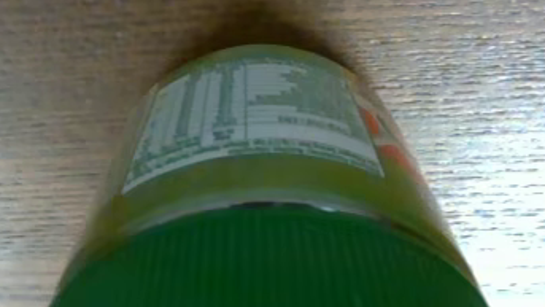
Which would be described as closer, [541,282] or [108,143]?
[108,143]

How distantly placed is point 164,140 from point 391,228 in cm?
3.6

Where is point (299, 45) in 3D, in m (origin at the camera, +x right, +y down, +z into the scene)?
(0.006, -0.024, 0.115)

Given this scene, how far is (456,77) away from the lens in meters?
0.12

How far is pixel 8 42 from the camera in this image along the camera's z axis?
11.2 centimetres

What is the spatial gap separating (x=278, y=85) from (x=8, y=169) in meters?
0.08

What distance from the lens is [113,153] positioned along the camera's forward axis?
0.13m

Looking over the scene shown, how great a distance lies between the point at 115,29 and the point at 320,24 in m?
0.04

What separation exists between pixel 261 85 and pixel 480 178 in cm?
7.6

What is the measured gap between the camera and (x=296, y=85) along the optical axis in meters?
0.09

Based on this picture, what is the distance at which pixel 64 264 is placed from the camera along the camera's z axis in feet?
0.48

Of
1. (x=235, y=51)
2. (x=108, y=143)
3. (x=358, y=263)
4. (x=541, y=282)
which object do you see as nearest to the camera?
(x=358, y=263)

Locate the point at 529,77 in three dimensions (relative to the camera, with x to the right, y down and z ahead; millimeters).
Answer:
(58, -17, 122)

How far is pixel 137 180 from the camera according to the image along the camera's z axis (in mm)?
73

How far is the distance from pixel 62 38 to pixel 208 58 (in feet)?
0.11

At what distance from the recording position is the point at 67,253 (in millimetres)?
143

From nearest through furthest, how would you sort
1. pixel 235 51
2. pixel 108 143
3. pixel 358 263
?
pixel 358 263 → pixel 235 51 → pixel 108 143

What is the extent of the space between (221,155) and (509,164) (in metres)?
0.09

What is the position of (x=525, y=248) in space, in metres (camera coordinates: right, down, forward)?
(0.070, 0.027, 0.148)

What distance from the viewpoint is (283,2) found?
11.0 cm

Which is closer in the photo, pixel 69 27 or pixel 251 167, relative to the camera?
pixel 251 167

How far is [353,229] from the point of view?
0.201 feet

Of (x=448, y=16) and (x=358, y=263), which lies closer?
(x=358, y=263)
